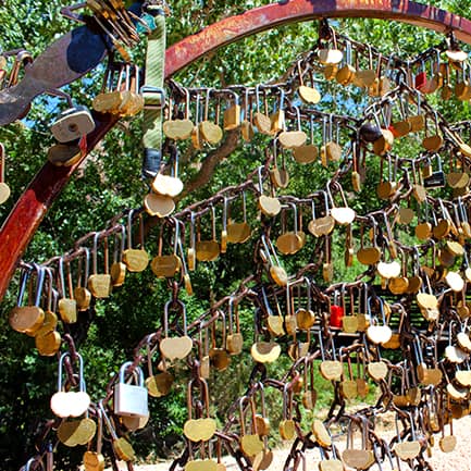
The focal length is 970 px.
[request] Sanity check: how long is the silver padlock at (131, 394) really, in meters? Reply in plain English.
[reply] Roughly 0.07 m.
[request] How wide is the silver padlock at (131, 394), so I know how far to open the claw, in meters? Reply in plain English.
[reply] Close to 0.04 m.
